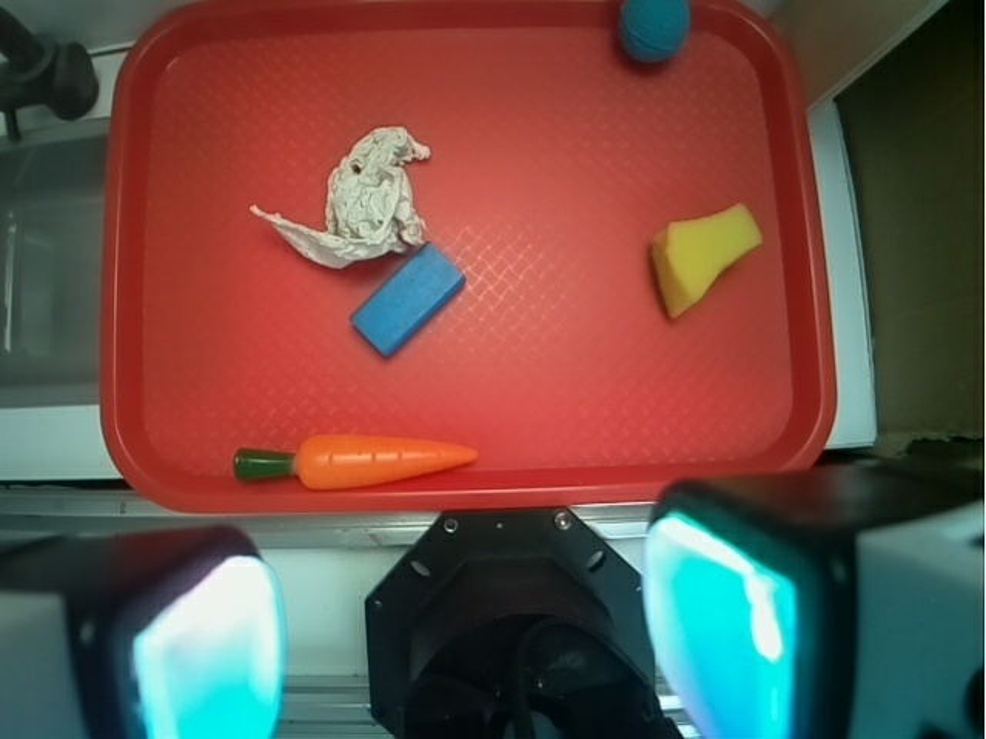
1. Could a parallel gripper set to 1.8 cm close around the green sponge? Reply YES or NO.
NO
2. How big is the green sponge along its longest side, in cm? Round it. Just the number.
7
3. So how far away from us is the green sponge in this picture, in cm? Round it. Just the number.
28
